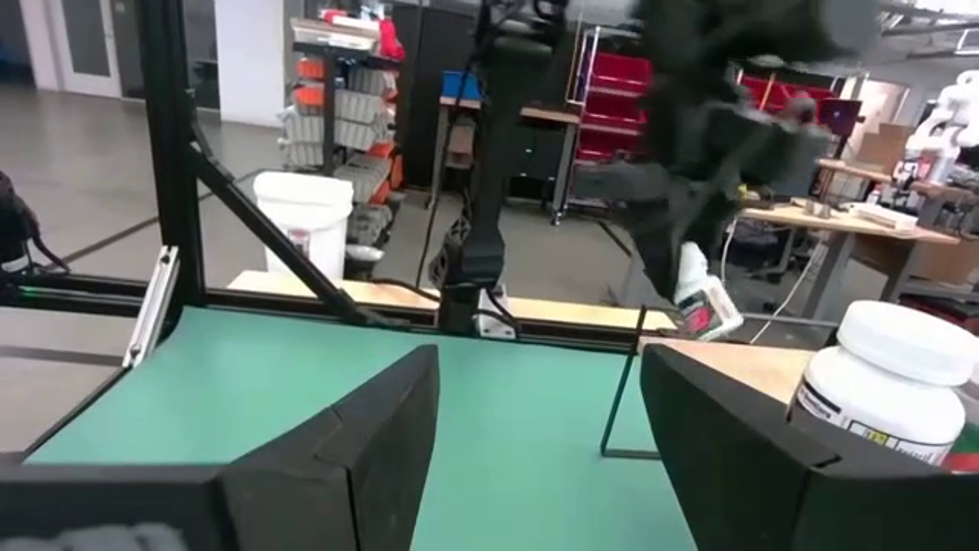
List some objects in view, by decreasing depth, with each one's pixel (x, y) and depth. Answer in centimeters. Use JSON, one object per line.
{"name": "red storage bin", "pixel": [615, 74], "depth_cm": 414.4}
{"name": "cardboard box", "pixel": [884, 149], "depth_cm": 320.6}
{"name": "wooden workbench", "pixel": [849, 231], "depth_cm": 288.7}
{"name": "wooden board", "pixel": [783, 215], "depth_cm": 244.9}
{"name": "white plastic bucket", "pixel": [312, 211], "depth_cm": 230.9}
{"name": "wooden board", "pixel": [366, 293], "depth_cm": 78.6}
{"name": "wooden board", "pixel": [776, 372], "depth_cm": 44.3}
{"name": "white pill bottle", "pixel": [891, 378], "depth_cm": 22.3}

